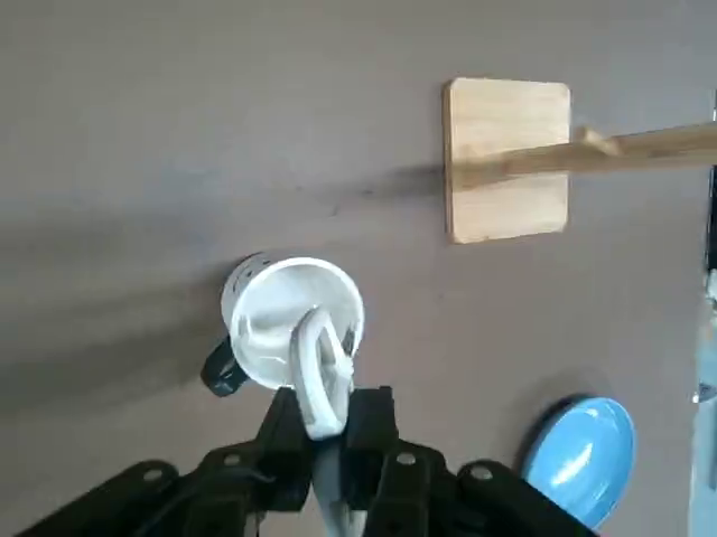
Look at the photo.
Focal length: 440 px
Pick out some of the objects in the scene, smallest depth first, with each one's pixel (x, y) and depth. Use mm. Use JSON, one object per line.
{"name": "white mug", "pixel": [267, 295], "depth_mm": 362}
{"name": "blue bowl", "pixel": [583, 460], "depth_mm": 577}

